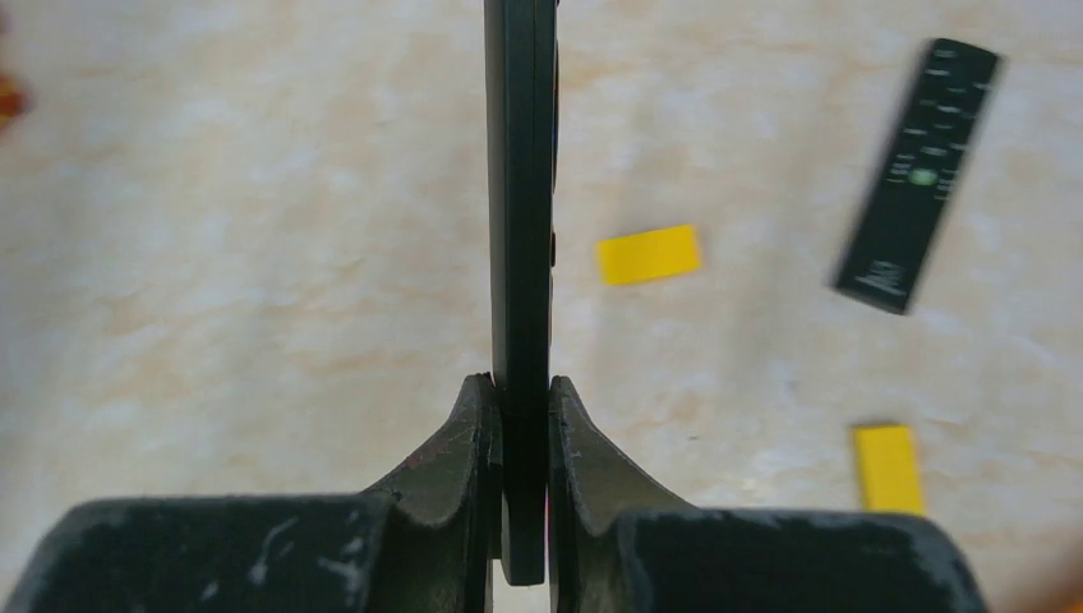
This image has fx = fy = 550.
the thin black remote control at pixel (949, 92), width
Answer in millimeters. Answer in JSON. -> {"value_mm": 36}
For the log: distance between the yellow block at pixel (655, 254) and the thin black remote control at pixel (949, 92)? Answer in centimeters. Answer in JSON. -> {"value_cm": 18.3}
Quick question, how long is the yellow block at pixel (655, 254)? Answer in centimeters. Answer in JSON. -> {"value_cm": 5.2}
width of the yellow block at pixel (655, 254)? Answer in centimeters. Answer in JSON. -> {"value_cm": 2.6}
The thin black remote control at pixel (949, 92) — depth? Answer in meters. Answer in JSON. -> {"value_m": 0.296}
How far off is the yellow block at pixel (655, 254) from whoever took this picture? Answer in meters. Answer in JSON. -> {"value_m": 0.299}
